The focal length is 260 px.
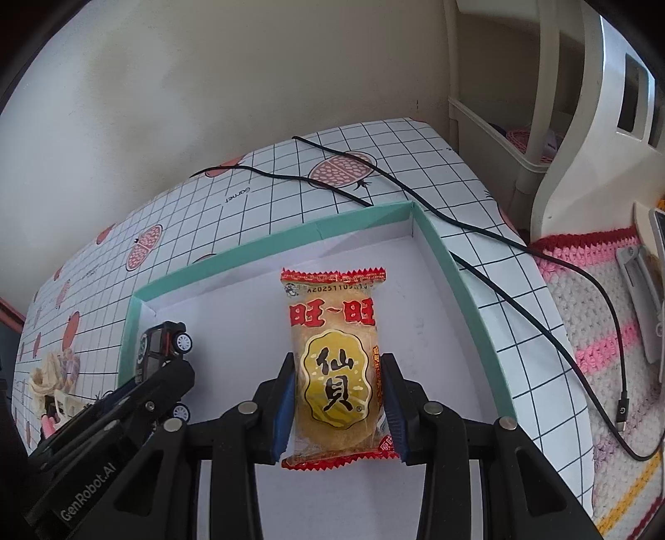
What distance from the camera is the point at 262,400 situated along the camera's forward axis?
8.3 cm

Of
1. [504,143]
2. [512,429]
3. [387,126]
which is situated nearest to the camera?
[512,429]

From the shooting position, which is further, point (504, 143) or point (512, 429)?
point (504, 143)

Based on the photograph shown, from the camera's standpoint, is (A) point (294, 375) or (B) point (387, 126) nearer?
(A) point (294, 375)

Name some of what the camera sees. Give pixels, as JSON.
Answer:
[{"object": "black cable", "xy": [479, 230]}]

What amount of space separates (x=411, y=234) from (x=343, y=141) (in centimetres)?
17.2

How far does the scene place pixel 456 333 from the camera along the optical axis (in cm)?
13.2

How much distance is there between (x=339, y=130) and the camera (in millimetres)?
280

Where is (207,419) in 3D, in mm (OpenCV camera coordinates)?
(-83, 81, 133)

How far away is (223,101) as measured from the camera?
28.2 centimetres

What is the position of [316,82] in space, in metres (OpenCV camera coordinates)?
(-0.030, -0.312, 0.282)

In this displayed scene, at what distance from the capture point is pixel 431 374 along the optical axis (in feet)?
0.41

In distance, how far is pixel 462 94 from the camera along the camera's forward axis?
0.27 metres

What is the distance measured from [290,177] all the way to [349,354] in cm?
20.1

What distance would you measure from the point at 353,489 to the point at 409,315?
10.3cm

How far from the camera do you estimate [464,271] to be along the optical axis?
15.3 centimetres

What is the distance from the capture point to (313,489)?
0.345 feet

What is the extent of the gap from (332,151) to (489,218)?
17.7 cm
